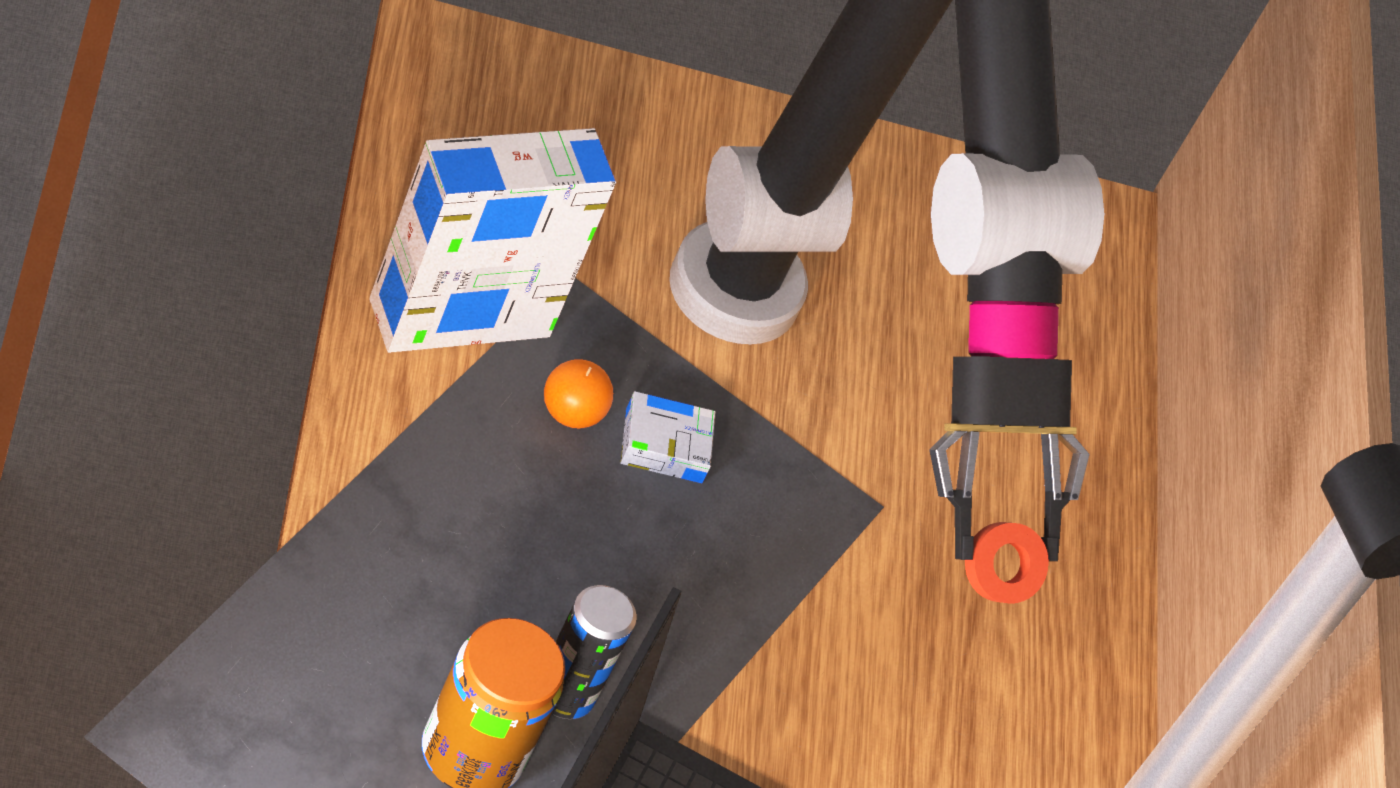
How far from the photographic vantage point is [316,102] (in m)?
4.668

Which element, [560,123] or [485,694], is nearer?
[485,694]

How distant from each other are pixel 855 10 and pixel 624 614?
0.542 meters

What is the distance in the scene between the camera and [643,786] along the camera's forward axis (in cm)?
305.3

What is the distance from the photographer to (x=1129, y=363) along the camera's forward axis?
3521 millimetres

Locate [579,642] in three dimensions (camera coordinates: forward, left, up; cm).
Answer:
(299.9, 9.9, -20.4)

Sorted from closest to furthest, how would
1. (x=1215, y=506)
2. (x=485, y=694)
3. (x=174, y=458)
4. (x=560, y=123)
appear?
(x=485, y=694) → (x=1215, y=506) → (x=560, y=123) → (x=174, y=458)

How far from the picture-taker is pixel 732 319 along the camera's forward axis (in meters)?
3.363

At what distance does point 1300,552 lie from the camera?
3.022 meters

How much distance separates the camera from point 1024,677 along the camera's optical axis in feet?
10.684

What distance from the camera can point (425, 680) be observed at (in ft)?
10.064

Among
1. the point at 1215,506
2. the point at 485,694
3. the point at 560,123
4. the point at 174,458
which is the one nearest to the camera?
the point at 485,694

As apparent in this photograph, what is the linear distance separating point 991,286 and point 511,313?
22.43 inches

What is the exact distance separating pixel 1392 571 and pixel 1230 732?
0.768 ft

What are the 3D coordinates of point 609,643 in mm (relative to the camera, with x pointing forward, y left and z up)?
(2991, 74, -204)

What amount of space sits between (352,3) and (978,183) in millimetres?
2089

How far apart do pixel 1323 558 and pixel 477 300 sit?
95.4cm

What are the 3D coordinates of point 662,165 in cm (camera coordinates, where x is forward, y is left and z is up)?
(349.7, 3.6, 21.9)

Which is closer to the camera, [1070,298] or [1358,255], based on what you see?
[1358,255]

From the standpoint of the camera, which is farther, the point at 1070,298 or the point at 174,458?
the point at 174,458

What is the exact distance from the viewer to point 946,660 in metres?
3.242

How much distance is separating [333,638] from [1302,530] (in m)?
0.813

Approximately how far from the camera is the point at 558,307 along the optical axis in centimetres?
329.2
